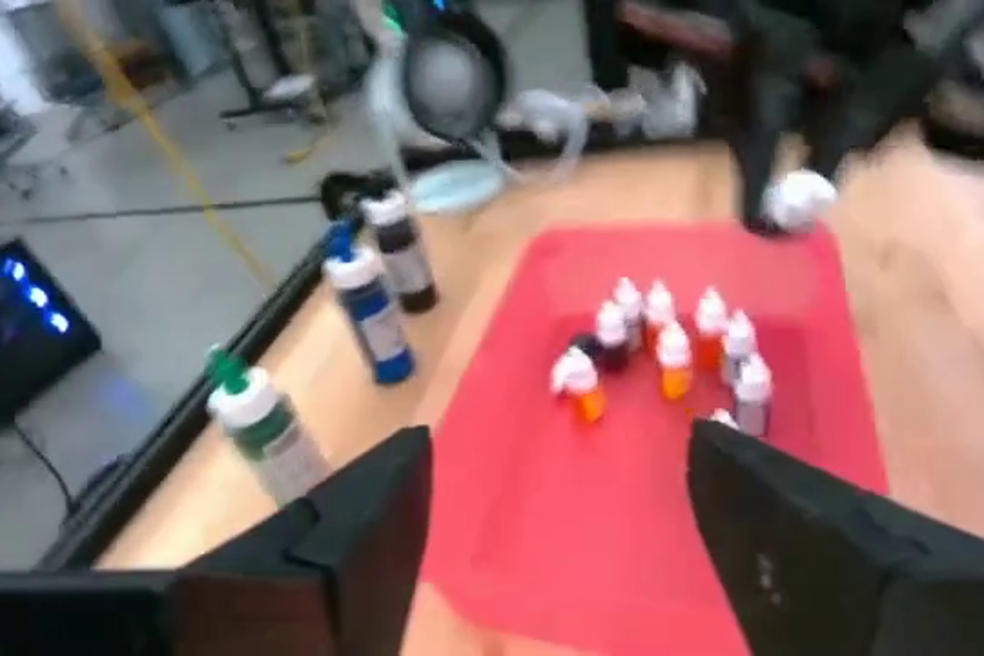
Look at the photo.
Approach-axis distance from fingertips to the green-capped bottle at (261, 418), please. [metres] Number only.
0.161
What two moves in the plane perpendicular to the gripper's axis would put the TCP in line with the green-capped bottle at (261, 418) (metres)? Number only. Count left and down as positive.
[0.128, 0.082]
